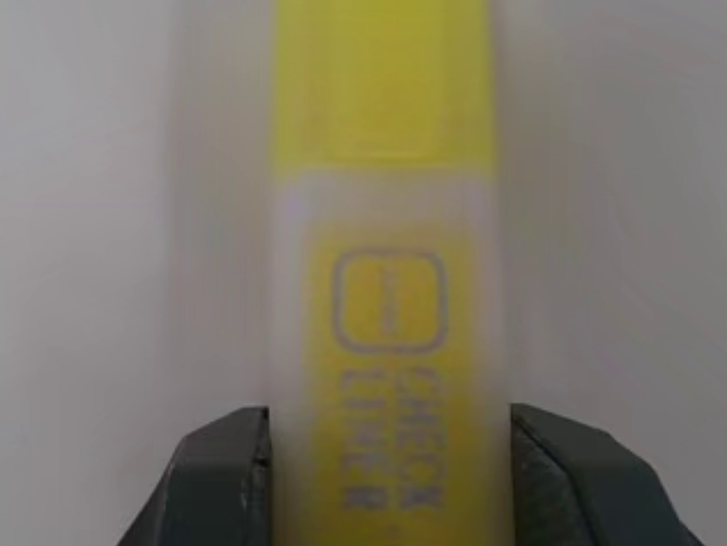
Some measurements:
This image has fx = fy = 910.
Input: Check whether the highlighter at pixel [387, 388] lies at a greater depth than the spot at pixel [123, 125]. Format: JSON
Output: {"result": false}
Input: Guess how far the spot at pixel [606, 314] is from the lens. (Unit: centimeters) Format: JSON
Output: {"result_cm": 10.6}
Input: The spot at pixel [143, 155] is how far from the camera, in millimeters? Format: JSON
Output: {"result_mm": 111}
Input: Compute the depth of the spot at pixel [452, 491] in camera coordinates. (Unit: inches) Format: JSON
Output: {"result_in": 3.3}
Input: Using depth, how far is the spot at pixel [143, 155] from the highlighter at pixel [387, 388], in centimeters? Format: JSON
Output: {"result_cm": 4.5}
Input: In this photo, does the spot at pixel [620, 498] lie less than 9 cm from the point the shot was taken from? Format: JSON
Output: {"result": true}
